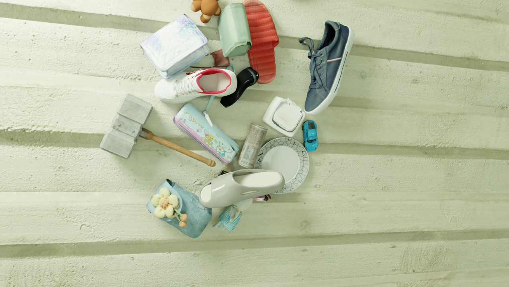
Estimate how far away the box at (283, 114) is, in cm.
112.4
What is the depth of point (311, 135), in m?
1.173
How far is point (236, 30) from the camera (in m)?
0.981
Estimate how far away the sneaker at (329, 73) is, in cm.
111.0
